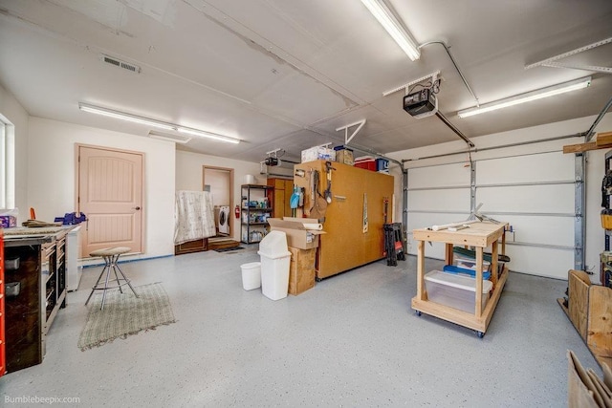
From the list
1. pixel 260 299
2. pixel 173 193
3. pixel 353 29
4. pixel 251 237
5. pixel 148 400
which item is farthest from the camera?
pixel 251 237

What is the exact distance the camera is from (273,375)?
1.63 m

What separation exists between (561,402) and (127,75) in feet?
16.4

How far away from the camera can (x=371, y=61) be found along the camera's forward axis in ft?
7.72

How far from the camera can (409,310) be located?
106 inches

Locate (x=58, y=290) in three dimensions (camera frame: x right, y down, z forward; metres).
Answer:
(-2.83, 1.00, 2.45)

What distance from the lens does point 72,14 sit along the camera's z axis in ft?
5.87

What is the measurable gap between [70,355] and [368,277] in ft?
12.5

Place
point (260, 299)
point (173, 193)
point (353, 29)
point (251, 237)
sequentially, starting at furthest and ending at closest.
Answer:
point (251, 237) > point (173, 193) > point (260, 299) > point (353, 29)

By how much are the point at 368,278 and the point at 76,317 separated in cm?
401

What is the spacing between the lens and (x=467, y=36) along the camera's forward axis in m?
2.02

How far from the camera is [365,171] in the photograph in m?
4.63

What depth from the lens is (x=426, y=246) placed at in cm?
561

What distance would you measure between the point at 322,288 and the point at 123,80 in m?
3.98

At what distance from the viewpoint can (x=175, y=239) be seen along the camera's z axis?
5.48m

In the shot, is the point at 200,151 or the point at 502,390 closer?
the point at 502,390

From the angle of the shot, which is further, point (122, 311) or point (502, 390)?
point (122, 311)

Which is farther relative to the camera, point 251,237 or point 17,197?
point 251,237

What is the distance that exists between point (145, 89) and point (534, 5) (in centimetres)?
421

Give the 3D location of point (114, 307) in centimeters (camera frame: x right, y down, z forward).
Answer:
(-240, 129, 267)

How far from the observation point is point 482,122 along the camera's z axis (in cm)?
407

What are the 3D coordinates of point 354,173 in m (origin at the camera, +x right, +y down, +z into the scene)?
(0.97, -0.62, 4.31)

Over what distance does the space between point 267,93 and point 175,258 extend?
14.7 ft
